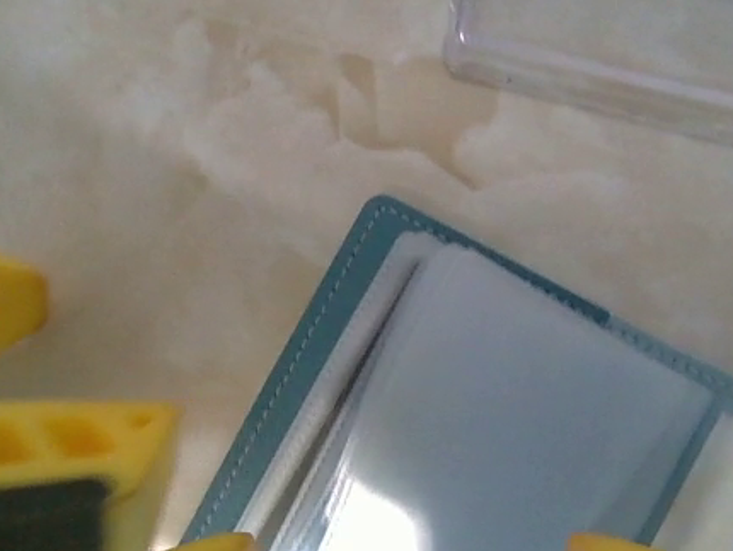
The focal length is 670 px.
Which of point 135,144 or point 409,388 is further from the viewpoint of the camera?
point 135,144

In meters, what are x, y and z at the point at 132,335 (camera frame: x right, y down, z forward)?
(-0.057, 0.015, 0.166)

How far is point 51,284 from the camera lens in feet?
0.565

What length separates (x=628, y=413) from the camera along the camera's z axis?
0.123 meters

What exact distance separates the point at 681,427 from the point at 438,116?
8.6 cm

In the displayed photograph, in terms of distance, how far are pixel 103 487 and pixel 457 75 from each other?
11.4 centimetres

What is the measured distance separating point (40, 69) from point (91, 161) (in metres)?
0.030

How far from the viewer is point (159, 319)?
0.165 m

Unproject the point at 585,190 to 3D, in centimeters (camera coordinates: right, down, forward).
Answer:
(4.9, -1.9, 14.7)

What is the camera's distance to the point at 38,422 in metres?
0.102

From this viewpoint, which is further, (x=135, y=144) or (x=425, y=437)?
(x=135, y=144)

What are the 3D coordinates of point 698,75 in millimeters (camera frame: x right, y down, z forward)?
(73, -44, 145)

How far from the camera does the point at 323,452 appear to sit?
5.53 inches

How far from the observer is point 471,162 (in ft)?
0.504

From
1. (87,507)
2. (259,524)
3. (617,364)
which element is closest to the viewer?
(87,507)

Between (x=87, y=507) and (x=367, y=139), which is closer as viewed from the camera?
(x=87, y=507)

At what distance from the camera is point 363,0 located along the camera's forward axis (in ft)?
0.541

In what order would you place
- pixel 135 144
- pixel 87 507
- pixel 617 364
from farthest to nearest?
pixel 135 144 > pixel 617 364 > pixel 87 507

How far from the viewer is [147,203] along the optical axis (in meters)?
0.170

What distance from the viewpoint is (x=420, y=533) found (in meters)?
0.126

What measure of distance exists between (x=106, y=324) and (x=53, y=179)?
0.041 metres

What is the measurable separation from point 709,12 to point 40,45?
165 millimetres

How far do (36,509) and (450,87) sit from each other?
12.0cm
